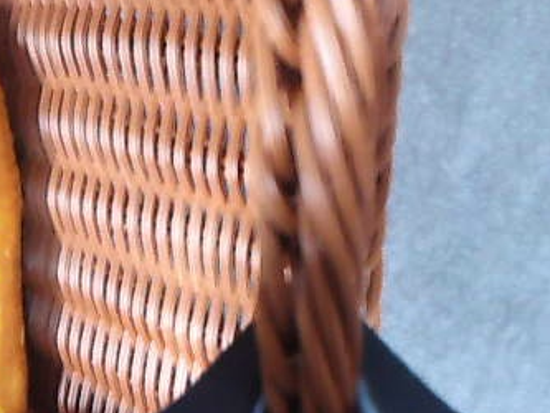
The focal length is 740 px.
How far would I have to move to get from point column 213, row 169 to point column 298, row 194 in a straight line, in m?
0.073m.
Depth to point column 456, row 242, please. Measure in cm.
28.3cm.
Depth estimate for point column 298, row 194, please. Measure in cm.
9.5cm.
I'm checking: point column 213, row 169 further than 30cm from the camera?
No.
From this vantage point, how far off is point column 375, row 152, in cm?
9.4cm.
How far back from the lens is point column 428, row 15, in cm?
27.7cm.
